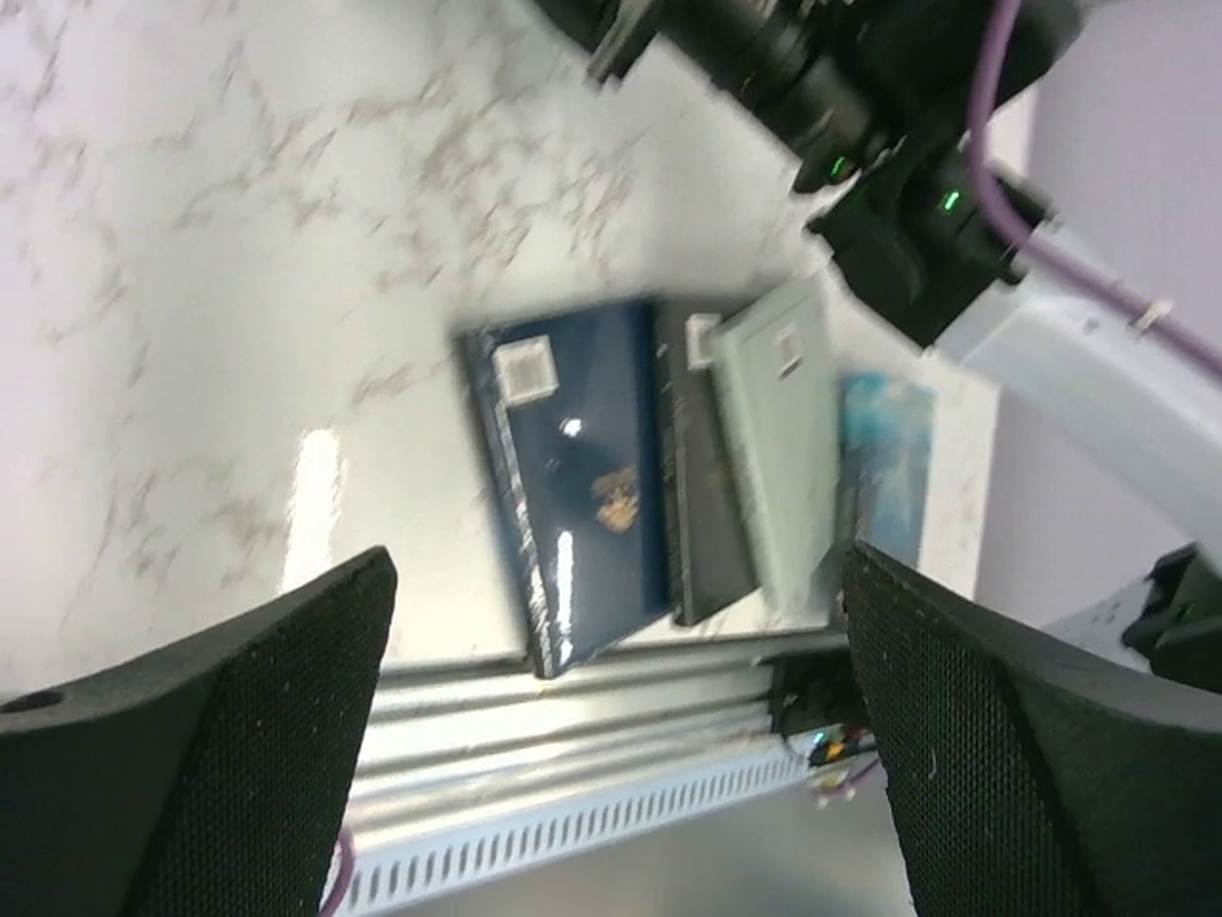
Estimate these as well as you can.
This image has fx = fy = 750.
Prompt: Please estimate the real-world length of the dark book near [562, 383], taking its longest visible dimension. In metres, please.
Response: 0.210 m end to end.

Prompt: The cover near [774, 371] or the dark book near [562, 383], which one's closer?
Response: the dark book

